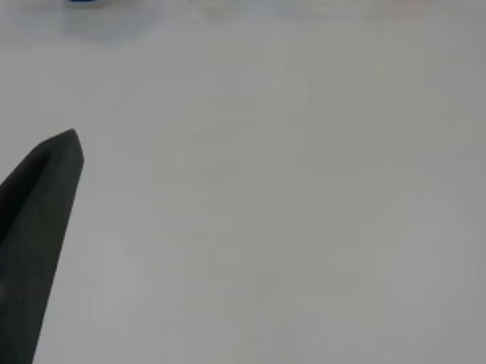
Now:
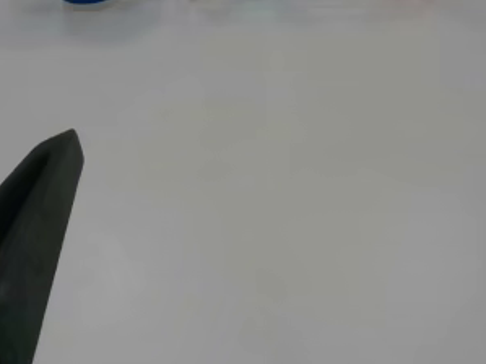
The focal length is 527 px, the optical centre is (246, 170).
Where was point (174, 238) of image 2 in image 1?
[174, 238]
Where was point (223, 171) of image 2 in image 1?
[223, 170]
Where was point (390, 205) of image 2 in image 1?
[392, 205]
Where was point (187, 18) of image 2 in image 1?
[187, 16]
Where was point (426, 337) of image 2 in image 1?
[428, 338]
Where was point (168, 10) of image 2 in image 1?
[168, 8]
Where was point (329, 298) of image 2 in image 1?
[330, 299]
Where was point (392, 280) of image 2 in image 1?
[394, 280]
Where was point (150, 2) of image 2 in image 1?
out of view
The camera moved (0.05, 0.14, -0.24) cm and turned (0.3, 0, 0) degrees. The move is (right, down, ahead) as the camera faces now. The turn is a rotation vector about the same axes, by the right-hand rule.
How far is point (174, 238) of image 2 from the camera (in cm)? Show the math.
Match in image 1: (174, 238)
Lens distortion: small
With the camera's turn undone = (174, 238) rotated by (-0.3, 0, 0) degrees = (174, 241)
Shift in y = 241 - 238 = 3 px, too small to triangulate
Estimated depth ≈ 29.0 cm
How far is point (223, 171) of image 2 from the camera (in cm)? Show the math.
Match in image 1: (223, 170)
Lens distortion: small
With the camera's turn undone = (223, 170) rotated by (-0.3, 0, 0) degrees = (223, 173)
Shift in y = 173 - 171 = 2 px, too small to triangulate
Estimated depth ≈ 32.8 cm
